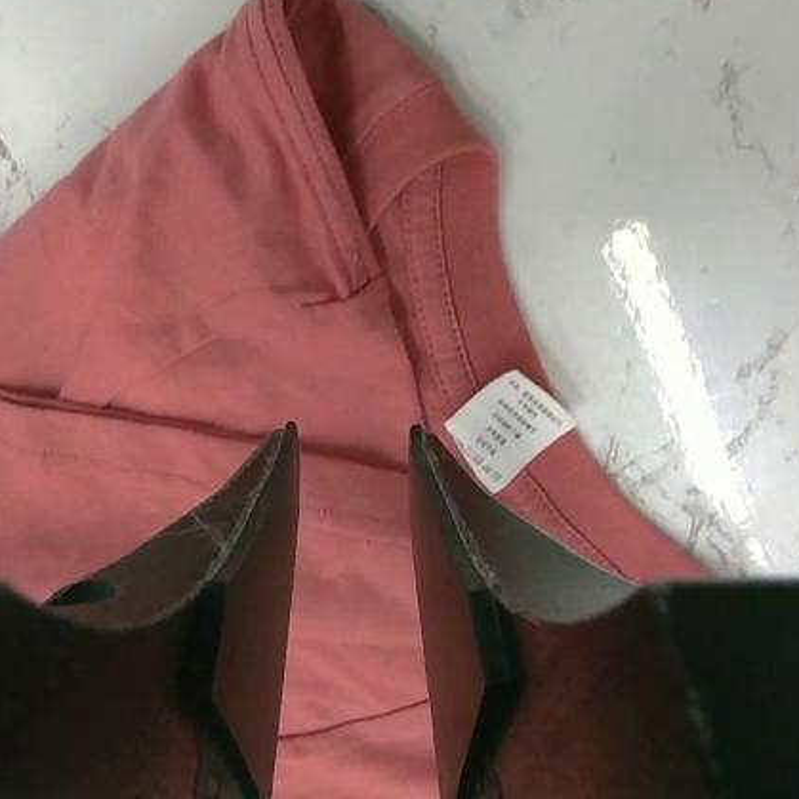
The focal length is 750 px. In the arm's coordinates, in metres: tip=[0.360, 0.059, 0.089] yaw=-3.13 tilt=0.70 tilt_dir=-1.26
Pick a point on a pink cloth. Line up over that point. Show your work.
Pink cloth: at (269, 254)
Spot straight below the gripper: (411, 366)
Error right in the image ≈ -0.037 m
Error up in the image ≈ 0.033 m
Image right, in the arm's axes = (cos(yaw), sin(yaw)) = (cos(-3.13), sin(-3.13)) = (-1.000, -0.012)
Image up, in the arm's axes = (-sin(yaw), cos(yaw)) = (0.012, -1.000)
Move = error right × image right + error up × image up = -0.037 × (-1.000, -0.012) + 0.033 × (0.012, -1.000) = (0.037, -0.033) m
Goal = tip + move = (0.360, 0.059) + (0.037, -0.033) = (0.397, 0.026) m
Distance to move = √(0.037² + (-0.033)²) = 0.050 m
Lined up before moving (within 0.02 m)? 0.050 ≥ 0.02, so no
